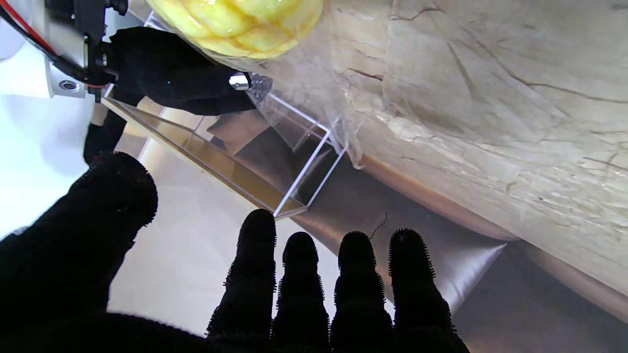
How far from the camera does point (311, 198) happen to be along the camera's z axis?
0.62 m

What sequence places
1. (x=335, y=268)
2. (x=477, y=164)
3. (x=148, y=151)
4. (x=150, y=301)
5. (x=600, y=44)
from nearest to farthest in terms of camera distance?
(x=600, y=44), (x=477, y=164), (x=335, y=268), (x=150, y=301), (x=148, y=151)

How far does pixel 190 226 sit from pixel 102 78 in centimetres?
59.0

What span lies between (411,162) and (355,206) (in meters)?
0.19

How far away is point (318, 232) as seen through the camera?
0.58m

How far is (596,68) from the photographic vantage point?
0.296 feet

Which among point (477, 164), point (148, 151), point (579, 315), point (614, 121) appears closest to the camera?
point (614, 121)

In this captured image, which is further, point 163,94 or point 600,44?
point 163,94

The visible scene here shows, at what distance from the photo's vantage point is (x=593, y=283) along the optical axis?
0.37 metres

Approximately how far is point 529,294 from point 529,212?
20.8 cm

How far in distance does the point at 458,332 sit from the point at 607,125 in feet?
1.38

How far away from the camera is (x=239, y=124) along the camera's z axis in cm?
81.9

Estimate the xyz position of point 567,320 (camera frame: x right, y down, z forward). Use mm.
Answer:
(373, 193, 376)

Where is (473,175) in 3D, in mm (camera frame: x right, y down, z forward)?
(175, -11, 281)

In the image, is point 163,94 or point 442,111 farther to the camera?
point 163,94

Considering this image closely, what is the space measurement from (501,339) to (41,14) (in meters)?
0.63

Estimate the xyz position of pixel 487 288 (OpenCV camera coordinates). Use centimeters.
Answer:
(28.9, 16.5, 42.7)

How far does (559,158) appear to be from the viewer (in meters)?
0.15

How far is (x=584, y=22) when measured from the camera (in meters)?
0.08

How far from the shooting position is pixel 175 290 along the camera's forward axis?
71.2cm

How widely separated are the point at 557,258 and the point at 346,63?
447mm

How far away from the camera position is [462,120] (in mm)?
177
